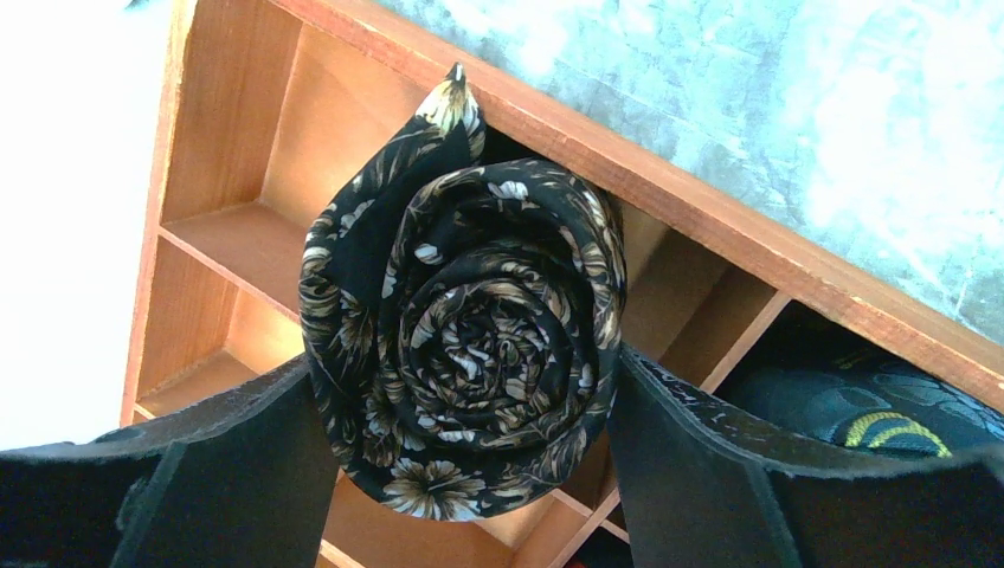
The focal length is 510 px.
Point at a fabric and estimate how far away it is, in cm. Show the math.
Position in the image: (462, 277)
Edges: (339, 460), (587, 184)
Size in pixels = √((587 − 339)² + (460 − 184)²) = 371 px
Actual size ≈ 7.6 cm
Distance = focal length × actual size / size in pixels = 510 × 7.6 / 371 = 10.4 cm
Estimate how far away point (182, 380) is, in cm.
20.3
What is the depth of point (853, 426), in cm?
8.9
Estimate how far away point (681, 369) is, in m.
0.139
